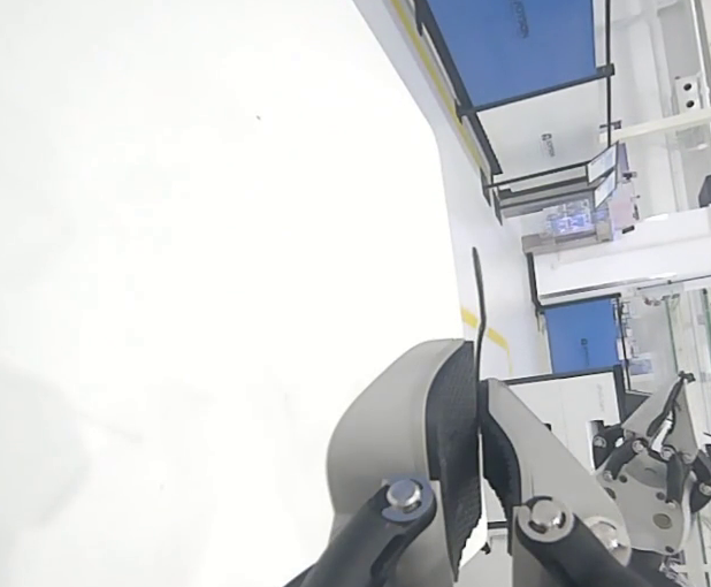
Depth comparison between the surface at 315,60 and the surface at 548,267: which is farther? Tell me briefly. Answer: The surface at 548,267.
What is the distance between the camera and the surface at 685,97 in centimetres? Tell me briefly. Answer: Around 475.9cm.
Looking at this photo, is the surface at 628,43 farther from the camera than the surface at 60,492? Answer: Yep
I'm wondering how far the surface at 165,433 is from the surface at 315,60. In centimetres, please. Tell me briefly. Answer: About 33.4cm.
What is the Euclidean distance between the surface at 685,97 and the surface at 183,551 in centimetres? Tell me briefly. Answer: It comes to 592.7cm.
Does the surface at 165,433 lie beyond 10cm of the camera? Answer: Yep
From this vantage point, how far off is the surface at 183,551 in centimetres? Tell me briefly. Answer: Estimated at 23.6cm.
